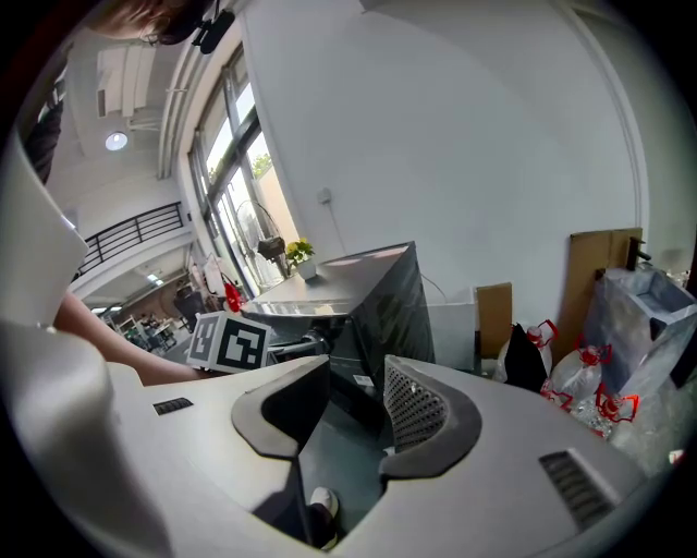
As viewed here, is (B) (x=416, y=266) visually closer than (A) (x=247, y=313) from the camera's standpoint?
No

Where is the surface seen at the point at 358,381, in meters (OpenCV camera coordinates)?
(0.005, 0.221, 0.316)

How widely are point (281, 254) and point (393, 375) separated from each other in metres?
1.364

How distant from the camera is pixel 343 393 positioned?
14.35 inches

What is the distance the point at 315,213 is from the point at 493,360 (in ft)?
5.209

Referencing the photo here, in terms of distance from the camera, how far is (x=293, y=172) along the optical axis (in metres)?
1.072

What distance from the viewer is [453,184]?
67.2 centimetres

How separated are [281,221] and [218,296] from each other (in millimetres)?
2155

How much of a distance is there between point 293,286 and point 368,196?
0.671m

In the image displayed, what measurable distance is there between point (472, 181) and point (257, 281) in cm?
304.7

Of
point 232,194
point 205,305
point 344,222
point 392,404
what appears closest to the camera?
point 392,404

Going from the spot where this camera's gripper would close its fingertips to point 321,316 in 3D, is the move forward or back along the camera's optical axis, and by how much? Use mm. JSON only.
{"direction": "forward", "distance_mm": 184}

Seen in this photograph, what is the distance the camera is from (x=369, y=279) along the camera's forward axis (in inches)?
15.07

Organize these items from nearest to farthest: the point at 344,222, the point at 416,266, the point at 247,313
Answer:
the point at 247,313 < the point at 416,266 < the point at 344,222

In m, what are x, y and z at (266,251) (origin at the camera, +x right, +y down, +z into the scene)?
(-0.691, -0.205, 1.161)

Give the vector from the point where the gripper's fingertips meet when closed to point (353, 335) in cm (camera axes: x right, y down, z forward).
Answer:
(0.2, 4.3, 16.2)

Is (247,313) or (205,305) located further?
(205,305)

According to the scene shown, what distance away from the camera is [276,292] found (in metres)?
0.605

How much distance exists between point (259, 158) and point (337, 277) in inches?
81.85

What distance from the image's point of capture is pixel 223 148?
1677mm

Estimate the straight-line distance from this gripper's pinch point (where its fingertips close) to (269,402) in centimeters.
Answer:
6.0

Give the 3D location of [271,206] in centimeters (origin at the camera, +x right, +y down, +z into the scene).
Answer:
(-100.2, -84.6, 173.3)

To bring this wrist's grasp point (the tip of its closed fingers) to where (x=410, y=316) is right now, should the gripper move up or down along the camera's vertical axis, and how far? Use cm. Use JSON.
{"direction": "down", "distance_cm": 6.5}

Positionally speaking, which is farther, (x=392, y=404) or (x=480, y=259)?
(x=480, y=259)

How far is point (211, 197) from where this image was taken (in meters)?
2.270

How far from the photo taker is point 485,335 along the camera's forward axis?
0.822 m

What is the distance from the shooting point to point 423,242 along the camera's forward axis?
871 millimetres
